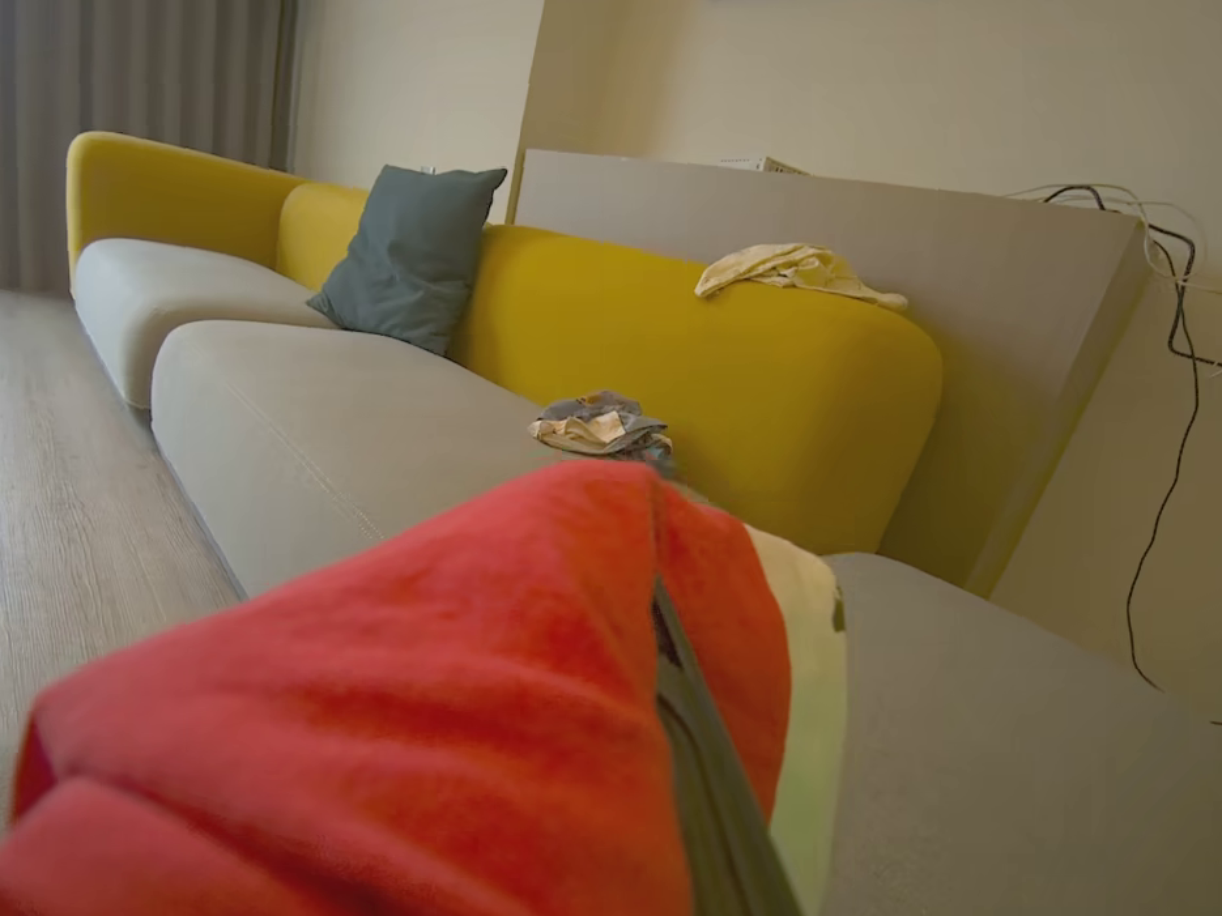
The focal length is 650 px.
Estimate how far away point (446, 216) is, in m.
1.38
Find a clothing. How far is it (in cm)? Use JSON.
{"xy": [787, 265], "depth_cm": 102.7}
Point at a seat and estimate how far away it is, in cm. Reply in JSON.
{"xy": [153, 285], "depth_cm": 140.5}
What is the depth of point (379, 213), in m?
1.48
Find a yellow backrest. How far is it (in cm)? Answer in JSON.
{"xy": [787, 376], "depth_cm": 91.0}
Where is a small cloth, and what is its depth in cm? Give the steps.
Location: (595, 426)
Edges: (545, 409), (671, 442)
Size in pixels = sqrt((671 - 545)^2 + (442 - 409)^2) = 130 px
Physical size ≈ 18.7 cm
Distance = focal length * physical size / size in pixels = 650 * 18.7 / 130 = 93.5 cm
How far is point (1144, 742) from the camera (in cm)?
55.4
